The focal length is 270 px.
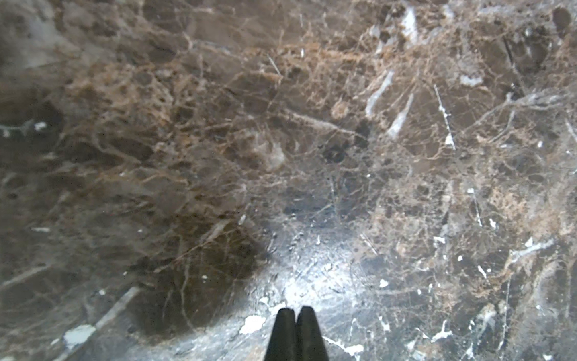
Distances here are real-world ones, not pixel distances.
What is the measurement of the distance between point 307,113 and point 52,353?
0.414 feet

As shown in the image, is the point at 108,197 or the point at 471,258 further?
the point at 471,258

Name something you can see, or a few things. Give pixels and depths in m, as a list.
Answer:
- desk (287, 96): 0.113 m

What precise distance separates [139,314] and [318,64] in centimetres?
11.8

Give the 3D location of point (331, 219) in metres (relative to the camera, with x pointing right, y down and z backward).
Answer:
(0.020, 0.017, -0.126)

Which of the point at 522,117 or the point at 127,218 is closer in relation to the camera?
the point at 127,218

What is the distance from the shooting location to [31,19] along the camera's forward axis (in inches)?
3.37

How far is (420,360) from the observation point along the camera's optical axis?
0.504 ft

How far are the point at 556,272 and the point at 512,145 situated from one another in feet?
0.317

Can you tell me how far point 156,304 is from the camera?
0.108 metres

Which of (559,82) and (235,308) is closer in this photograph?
(235,308)

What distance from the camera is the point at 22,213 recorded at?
0.300 feet

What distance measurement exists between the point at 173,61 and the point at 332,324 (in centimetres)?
12.8

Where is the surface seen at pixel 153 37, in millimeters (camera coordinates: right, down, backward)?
(-48, -48, -96)

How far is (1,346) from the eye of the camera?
0.095m

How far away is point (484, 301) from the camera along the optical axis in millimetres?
164

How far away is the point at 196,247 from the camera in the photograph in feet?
0.359

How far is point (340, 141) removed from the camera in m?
0.123
